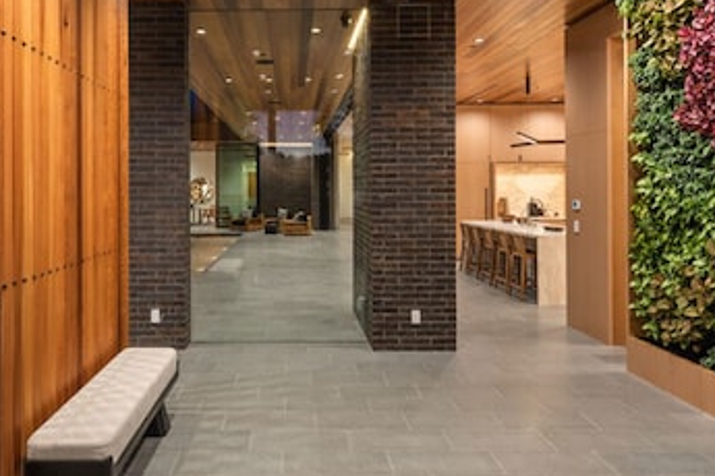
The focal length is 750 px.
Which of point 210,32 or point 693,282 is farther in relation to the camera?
point 210,32

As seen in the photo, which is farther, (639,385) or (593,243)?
(593,243)

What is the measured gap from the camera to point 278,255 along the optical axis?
16.9m

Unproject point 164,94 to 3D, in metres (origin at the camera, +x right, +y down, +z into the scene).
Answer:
(-1.84, -1.37, 7.01)

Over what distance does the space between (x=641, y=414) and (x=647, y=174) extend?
183 centimetres

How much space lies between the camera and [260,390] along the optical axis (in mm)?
5566

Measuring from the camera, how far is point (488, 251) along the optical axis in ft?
40.7

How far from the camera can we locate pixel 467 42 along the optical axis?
901cm

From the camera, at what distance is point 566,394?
569 centimetres

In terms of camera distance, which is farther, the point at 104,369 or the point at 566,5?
the point at 566,5

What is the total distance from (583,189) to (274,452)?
4968 mm

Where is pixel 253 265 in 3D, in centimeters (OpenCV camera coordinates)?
(-205, 55, 1461)

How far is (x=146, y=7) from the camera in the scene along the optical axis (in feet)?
22.6

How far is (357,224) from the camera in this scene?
325 inches

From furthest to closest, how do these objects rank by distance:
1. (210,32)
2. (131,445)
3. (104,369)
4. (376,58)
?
(210,32), (376,58), (104,369), (131,445)

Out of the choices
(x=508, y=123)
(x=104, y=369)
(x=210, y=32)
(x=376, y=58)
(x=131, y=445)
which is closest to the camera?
(x=131, y=445)

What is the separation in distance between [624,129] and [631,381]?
2175 millimetres

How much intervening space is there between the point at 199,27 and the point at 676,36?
4813mm

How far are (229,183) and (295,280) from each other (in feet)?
57.1

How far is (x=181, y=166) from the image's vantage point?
22.9 feet

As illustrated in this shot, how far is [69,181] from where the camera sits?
381 cm

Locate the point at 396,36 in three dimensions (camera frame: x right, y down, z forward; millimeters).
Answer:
(344, -1863, 7016)

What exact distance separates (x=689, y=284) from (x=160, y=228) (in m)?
4.41
